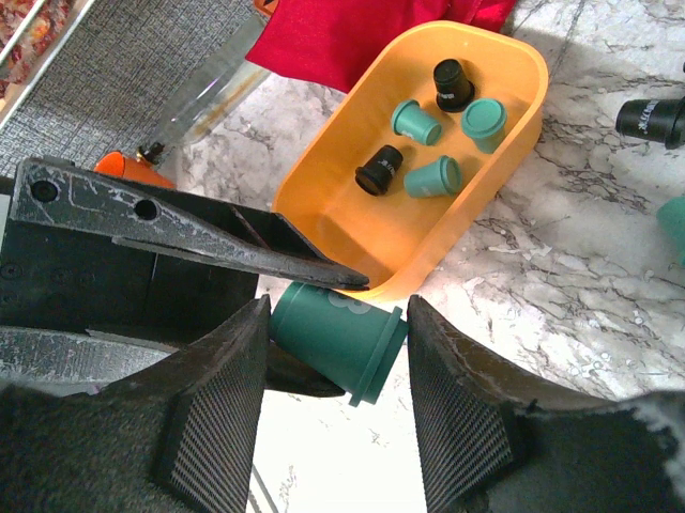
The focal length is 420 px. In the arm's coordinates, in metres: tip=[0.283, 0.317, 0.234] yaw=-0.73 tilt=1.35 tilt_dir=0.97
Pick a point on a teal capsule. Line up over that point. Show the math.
Teal capsule: pixel (337, 337)
Going straight down, the gripper lands at: (328, 309)
Gap right in the picture: about 0.008 m
Gap up in the picture: about -0.013 m
Picture right, in the arm's axes = (cos(yaw), sin(yaw)) = (cos(-0.73), sin(-0.73)) = (0.745, -0.667)
Picture up, in the arm's axes = (-sin(yaw), cos(yaw)) = (0.667, 0.745)
Move = gap right * picture right + gap up * picture up = 0.008 * (0.745, -0.667) + (-0.013) * (0.667, 0.745) = (-0.003, -0.015) m
Goal = tip + move = (0.283, 0.317) + (-0.003, -0.015) = (0.280, 0.302) m
Distance to move = sqrt((-0.003)^2 + (-0.015)^2) = 0.015 m
Lined up already (within 0.02 m)? 0.015 < 0.02, so yes
